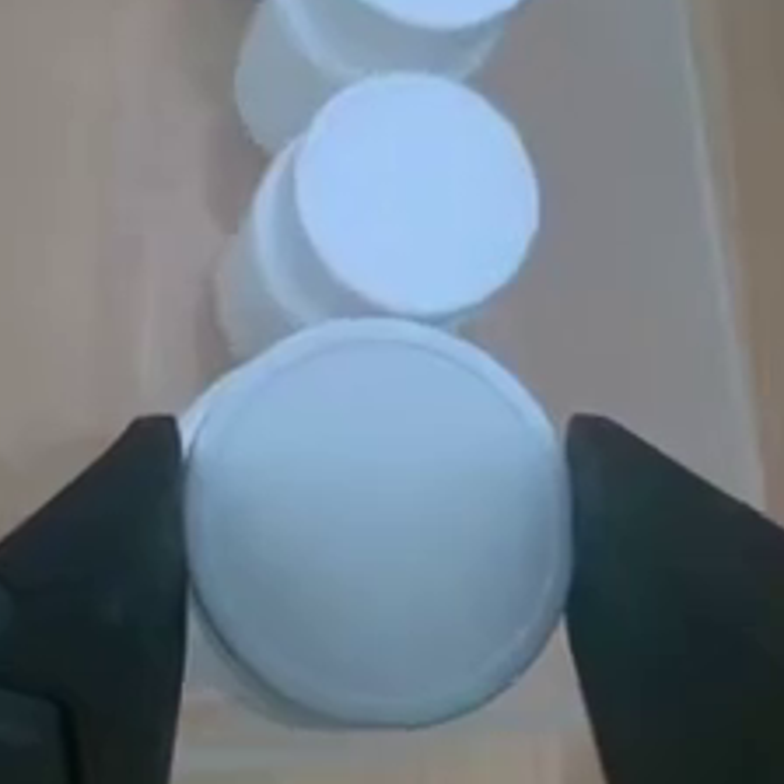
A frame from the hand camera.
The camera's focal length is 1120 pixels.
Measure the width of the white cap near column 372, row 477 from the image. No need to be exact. 31 millimeters
